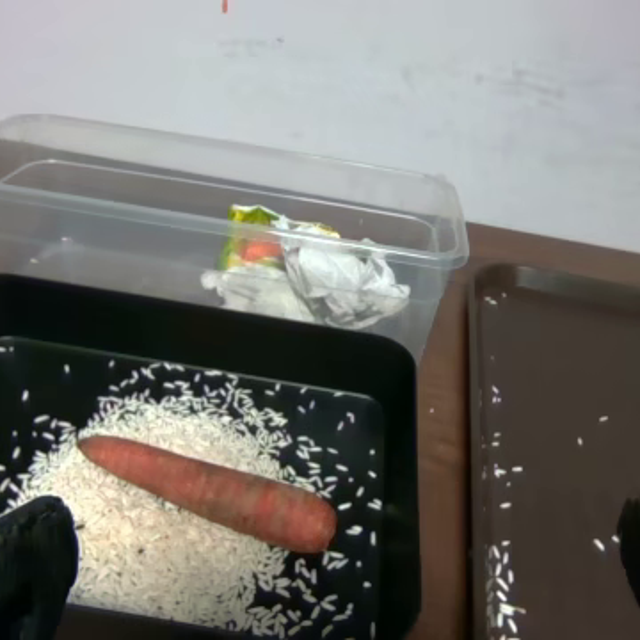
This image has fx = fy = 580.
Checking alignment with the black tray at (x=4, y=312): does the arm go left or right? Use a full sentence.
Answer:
To grasp the black tray at (x=4, y=312), the jaws have to slide left.
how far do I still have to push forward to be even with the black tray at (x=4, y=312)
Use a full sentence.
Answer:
Along the tool axis, the black tray at (x=4, y=312) sits beyond the tool tip by 24.3 cm.
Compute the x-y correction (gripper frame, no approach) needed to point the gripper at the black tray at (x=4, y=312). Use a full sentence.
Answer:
To center the black tray at (x=4, y=312) on the tool axis, the gripper moves 20.6 cm left and 7.6 cm down.
